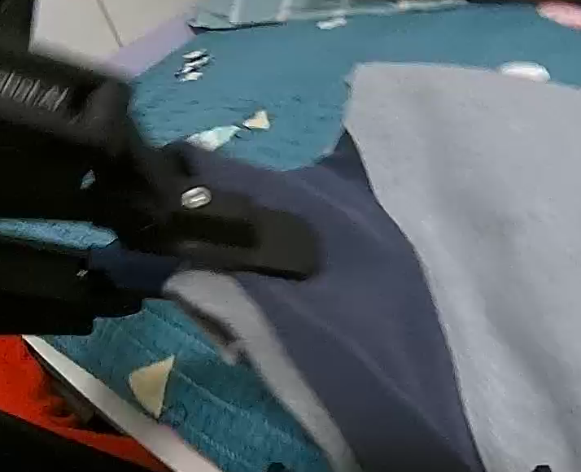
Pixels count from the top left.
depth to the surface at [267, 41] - 68.8cm
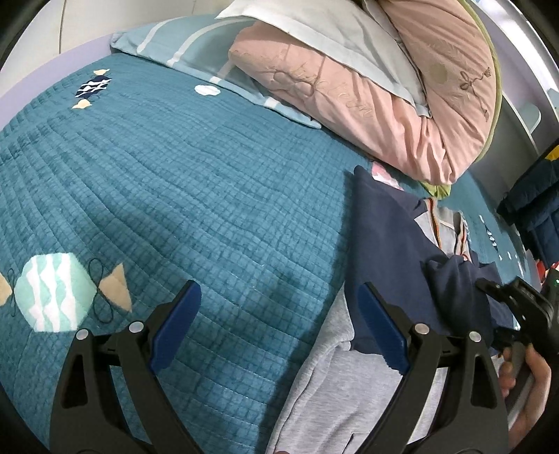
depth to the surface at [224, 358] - 11.7cm
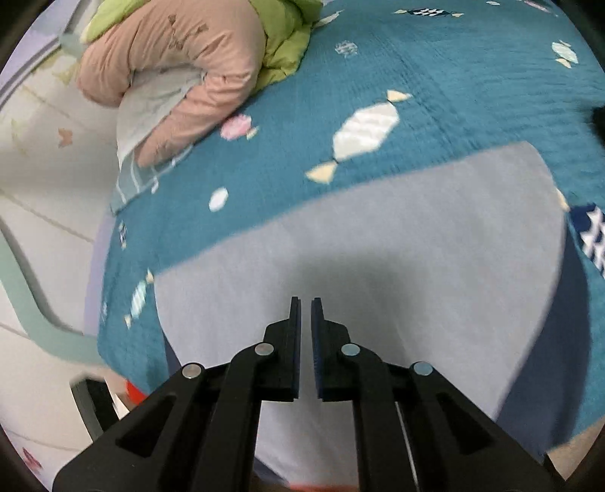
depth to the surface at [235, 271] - 26.9cm
